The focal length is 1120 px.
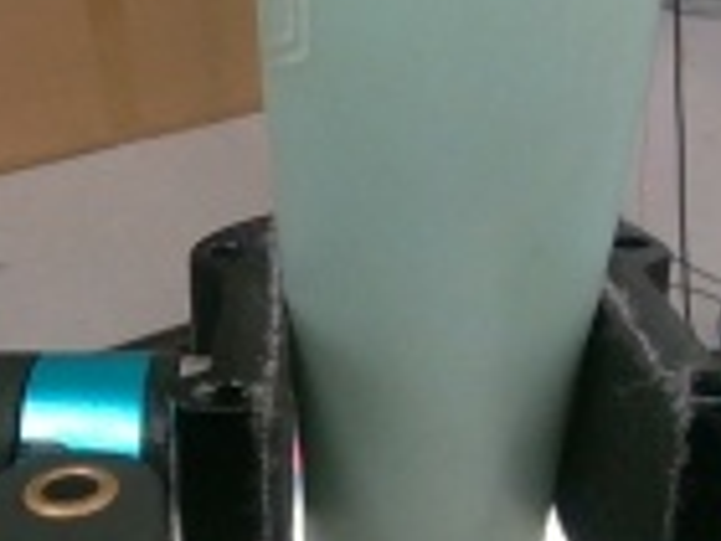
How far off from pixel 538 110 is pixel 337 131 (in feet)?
0.045

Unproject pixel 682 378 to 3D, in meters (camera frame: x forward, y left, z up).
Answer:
(0.079, -0.022, -0.007)

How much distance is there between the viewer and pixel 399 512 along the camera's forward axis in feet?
0.307

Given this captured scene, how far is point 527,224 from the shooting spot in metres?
0.080

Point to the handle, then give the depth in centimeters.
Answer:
(460, 167), 7.7 centimeters

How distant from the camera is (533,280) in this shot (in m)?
0.083

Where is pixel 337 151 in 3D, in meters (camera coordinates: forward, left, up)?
(0.079, 0.002, 0.008)

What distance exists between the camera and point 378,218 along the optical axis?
3.16 inches

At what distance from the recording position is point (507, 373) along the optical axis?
87mm

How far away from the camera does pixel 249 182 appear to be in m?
1.802

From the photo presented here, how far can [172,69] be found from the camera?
185.7 cm

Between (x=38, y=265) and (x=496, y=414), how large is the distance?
161.8cm

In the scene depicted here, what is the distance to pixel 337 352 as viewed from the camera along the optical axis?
8.8 centimetres
